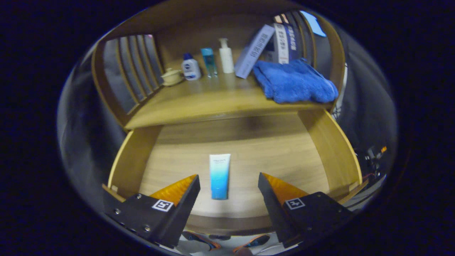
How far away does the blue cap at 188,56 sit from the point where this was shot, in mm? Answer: 313 mm
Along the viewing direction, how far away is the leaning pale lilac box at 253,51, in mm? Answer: 251 mm
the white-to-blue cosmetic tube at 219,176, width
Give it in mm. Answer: 43 mm
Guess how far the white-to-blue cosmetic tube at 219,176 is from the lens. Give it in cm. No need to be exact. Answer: 24 cm
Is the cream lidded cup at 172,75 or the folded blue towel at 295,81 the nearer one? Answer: the folded blue towel
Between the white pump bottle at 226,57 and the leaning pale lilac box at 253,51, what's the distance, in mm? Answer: 142 mm
